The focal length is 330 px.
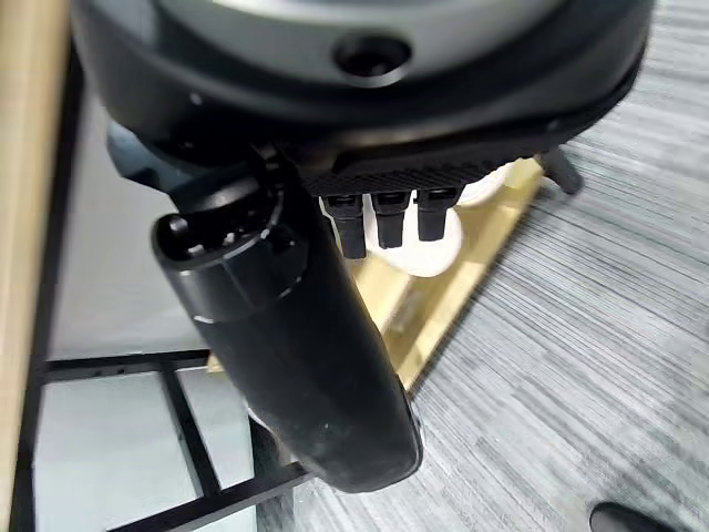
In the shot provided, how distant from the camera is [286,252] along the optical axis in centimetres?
6.3

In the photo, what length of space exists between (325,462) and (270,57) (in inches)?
3.62

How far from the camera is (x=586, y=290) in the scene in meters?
0.55

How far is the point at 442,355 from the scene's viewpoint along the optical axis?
0.71 meters

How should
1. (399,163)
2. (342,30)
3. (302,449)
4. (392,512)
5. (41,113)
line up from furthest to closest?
(392,512) > (41,113) > (302,449) > (399,163) > (342,30)

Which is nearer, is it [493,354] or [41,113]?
[41,113]

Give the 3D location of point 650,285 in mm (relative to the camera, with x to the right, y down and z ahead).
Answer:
(453, 15, 500)

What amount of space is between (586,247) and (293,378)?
64.1 centimetres

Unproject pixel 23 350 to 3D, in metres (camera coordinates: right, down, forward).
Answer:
(-0.244, 0.056, 0.245)

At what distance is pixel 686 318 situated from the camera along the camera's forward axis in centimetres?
46.7

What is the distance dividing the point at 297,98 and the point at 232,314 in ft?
0.13

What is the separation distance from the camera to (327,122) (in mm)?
48

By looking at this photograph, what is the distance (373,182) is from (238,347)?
4.5 cm

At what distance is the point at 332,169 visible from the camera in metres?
0.06

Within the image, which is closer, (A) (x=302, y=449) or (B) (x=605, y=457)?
(A) (x=302, y=449)

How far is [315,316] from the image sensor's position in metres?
0.07

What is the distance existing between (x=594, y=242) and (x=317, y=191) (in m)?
0.64

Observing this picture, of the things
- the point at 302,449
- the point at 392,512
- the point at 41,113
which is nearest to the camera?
the point at 302,449

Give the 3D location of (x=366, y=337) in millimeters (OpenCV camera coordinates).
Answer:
(3, 16, 84)

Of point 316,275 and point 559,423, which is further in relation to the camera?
point 559,423

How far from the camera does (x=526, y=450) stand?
57.8 centimetres

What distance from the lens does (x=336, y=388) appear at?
0.08 m

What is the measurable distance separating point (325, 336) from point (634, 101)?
727 mm
